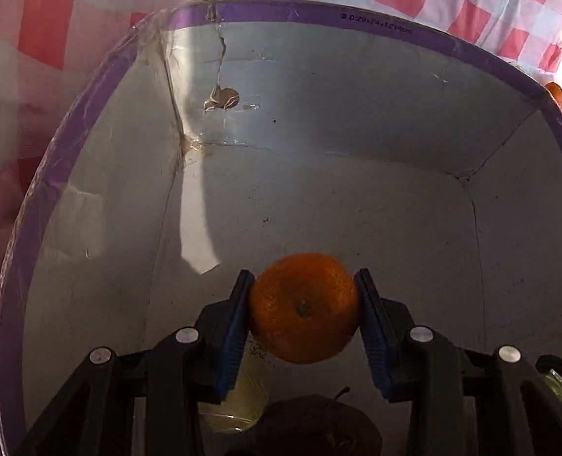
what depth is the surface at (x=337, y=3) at Around 0.232 meters.
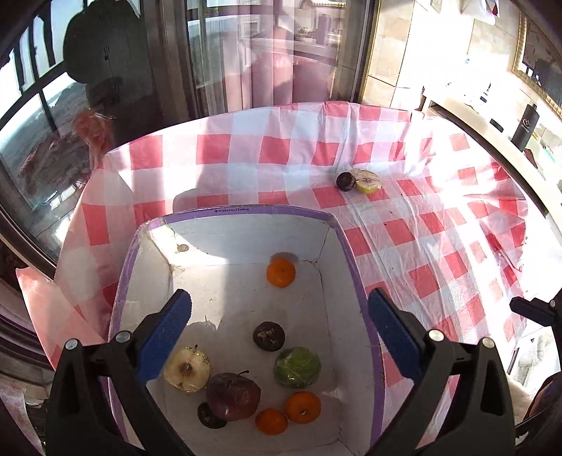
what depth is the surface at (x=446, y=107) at Around 0.479 meters.
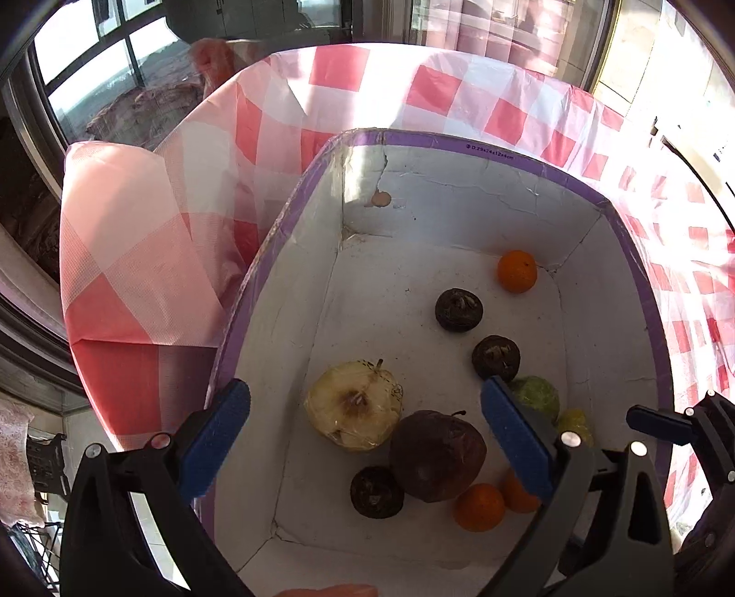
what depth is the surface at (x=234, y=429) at Around 0.090 meters.
